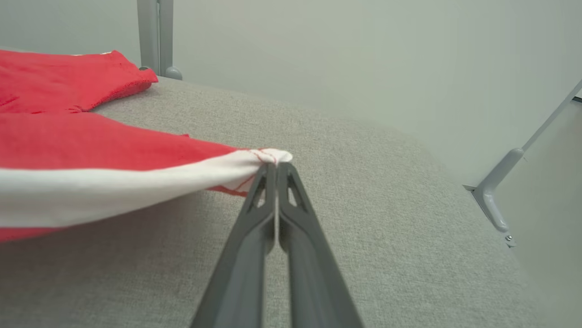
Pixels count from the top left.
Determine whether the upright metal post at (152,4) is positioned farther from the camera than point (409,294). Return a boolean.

true

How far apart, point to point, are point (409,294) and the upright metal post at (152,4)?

655 millimeters

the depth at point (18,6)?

510 millimeters

